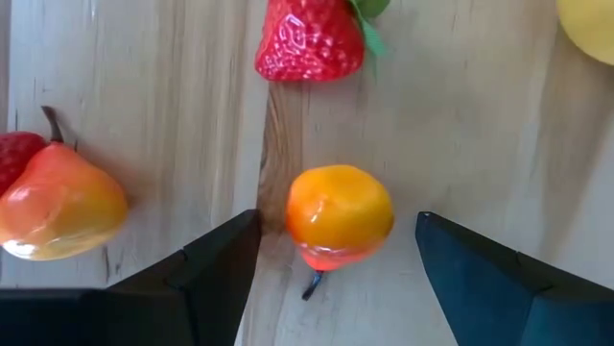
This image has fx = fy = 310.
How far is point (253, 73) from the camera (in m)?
0.103
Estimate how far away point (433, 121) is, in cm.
10.5
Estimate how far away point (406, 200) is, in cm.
10.8
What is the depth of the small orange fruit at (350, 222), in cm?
8.7
